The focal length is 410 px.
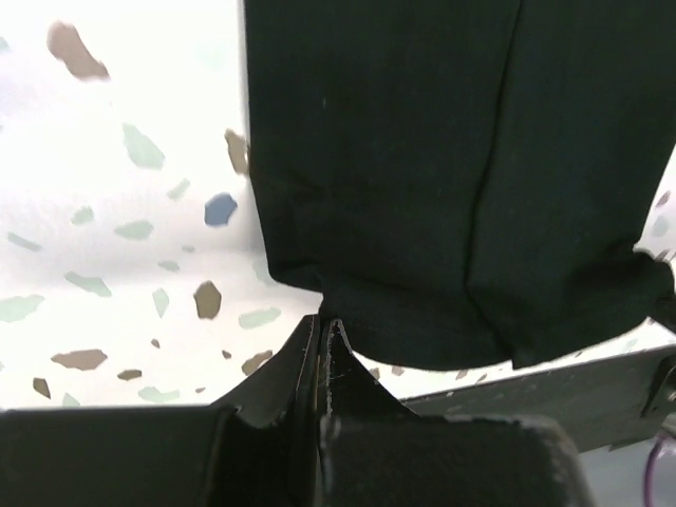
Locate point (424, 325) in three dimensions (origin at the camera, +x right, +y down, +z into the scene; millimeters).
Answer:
(44, 38, 230)

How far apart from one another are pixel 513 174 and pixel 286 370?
172 mm

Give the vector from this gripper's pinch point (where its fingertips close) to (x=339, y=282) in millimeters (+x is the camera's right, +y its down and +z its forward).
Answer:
(6, -12, 57)

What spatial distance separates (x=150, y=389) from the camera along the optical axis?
204 millimetres

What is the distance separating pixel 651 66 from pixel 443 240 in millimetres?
140

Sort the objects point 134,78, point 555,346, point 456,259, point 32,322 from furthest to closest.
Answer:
point 555,346, point 456,259, point 32,322, point 134,78

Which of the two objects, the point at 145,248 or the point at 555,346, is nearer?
the point at 145,248

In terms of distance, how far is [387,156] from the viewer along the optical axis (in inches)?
7.37

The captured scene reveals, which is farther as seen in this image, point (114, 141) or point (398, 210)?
point (398, 210)

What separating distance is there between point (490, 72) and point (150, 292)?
0.181m

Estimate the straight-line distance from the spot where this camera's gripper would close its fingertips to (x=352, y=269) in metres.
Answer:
0.065

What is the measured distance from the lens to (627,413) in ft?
1.250

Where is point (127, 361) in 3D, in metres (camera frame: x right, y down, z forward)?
(-0.102, 0.049, 0.192)

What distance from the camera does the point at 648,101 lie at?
0.221m

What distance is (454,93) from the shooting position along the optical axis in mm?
184

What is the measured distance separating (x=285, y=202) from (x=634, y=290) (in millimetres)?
211

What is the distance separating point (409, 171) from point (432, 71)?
0.145ft

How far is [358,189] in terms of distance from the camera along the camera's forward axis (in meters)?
0.191

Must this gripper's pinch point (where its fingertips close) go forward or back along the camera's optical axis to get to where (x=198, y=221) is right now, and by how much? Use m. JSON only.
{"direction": "forward", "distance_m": 0.026}

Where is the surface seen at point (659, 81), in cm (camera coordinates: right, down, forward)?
(16.8, -9.4, 21.8)

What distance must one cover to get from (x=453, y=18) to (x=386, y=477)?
184mm

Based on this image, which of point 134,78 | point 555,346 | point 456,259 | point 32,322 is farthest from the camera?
point 555,346

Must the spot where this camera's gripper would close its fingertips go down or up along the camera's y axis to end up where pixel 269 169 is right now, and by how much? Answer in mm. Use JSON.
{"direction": "up", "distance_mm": 61}

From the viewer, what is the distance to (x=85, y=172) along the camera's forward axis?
151mm

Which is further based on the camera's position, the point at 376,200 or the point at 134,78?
the point at 376,200

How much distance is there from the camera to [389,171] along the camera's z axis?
19.1 cm

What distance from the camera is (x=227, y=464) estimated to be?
0.128 ft
